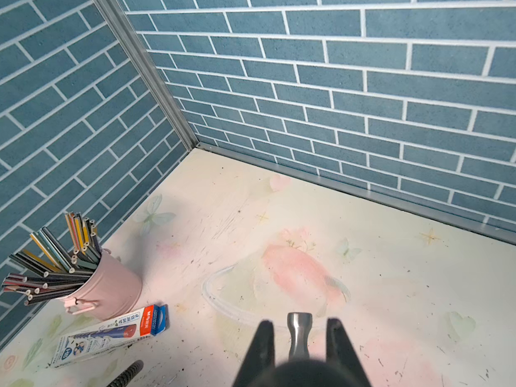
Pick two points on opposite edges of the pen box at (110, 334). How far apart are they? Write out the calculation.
Physical span ≈ 20.7 cm
Edge pixels: (54, 354), (166, 315)
Span in pixels = √((166 - 54)² + (354 - 315)²) = 119 px
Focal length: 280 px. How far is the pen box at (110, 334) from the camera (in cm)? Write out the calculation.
Distance from the camera = focal length × physical span / span in pixels = 280 × 20.7 / 119 = 48.7 cm
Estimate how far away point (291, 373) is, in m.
0.070
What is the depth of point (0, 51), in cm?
49.2
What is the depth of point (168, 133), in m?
0.815
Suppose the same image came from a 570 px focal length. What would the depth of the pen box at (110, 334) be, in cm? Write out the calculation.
Distance from the camera = focal length × physical span / span in pixels = 570 × 20.7 / 119 = 99.2 cm
